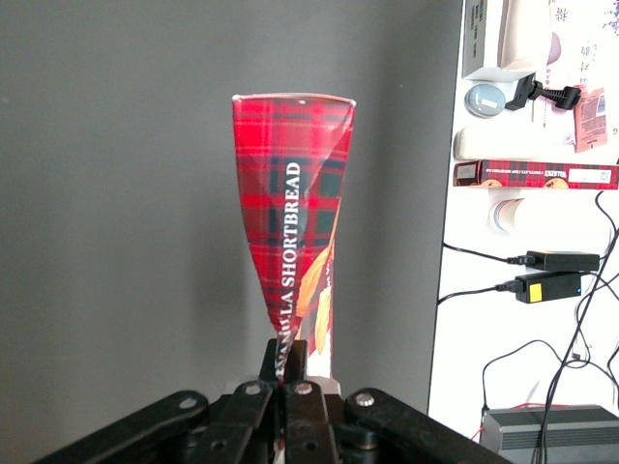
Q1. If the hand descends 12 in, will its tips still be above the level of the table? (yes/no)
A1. yes

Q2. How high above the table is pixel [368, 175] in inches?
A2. 0.0 in

